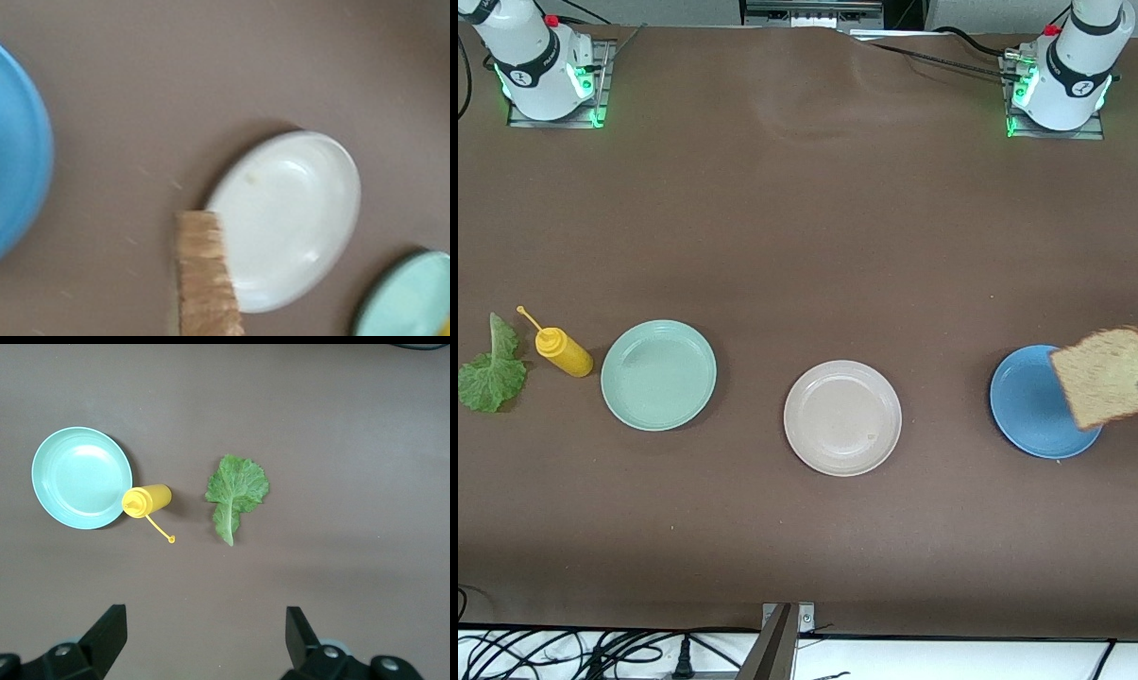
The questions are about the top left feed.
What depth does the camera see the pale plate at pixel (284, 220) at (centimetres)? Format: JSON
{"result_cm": 61.4}
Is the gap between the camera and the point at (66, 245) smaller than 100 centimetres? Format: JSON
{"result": true}
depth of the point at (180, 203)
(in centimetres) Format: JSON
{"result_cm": 53.8}
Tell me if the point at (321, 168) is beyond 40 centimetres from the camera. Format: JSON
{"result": true}
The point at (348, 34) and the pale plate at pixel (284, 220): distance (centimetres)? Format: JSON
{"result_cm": 19.3}
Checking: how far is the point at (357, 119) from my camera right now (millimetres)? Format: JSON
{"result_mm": 623}
